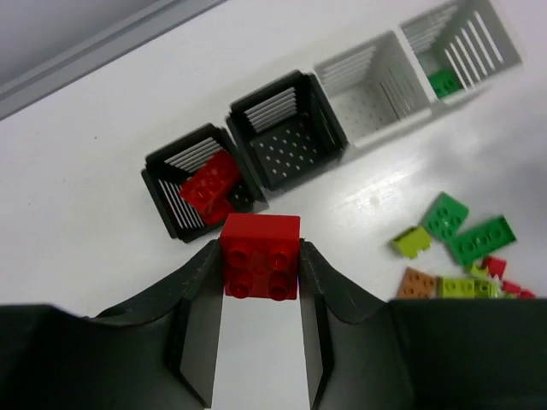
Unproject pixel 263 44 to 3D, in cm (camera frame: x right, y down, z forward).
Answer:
(-1.6, -19.3, 40.0)

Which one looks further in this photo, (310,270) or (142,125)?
(142,125)

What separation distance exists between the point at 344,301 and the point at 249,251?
60mm

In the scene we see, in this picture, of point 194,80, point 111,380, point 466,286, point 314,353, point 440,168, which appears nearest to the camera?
point 111,380

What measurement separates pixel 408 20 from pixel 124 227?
36.9 centimetres

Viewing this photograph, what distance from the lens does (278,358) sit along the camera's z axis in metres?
0.378

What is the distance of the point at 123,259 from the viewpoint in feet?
1.316

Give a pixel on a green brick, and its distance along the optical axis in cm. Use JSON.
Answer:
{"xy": [444, 83], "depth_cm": 35.9}

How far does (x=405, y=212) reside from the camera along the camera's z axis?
375 millimetres

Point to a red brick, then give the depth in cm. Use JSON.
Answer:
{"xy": [261, 255], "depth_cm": 13.4}

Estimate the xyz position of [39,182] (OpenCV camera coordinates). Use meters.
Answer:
(-0.297, -0.029, 0.416)

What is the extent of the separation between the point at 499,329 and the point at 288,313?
366 millimetres

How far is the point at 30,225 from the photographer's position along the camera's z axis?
16.29 inches

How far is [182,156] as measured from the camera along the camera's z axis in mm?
318

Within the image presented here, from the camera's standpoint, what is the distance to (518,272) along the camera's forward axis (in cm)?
36.1

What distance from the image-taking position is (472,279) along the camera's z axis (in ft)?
1.144

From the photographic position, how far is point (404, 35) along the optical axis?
303 mm

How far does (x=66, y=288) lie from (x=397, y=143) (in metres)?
0.432
